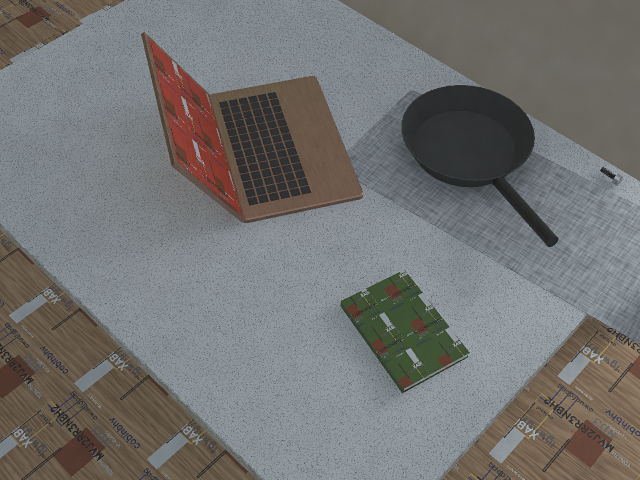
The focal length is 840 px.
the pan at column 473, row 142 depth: 1.6 m.
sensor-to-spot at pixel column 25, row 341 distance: 2.2 m.
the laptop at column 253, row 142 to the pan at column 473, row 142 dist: 0.4 m.
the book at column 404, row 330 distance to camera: 1.3 m.
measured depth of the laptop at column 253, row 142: 1.5 m.
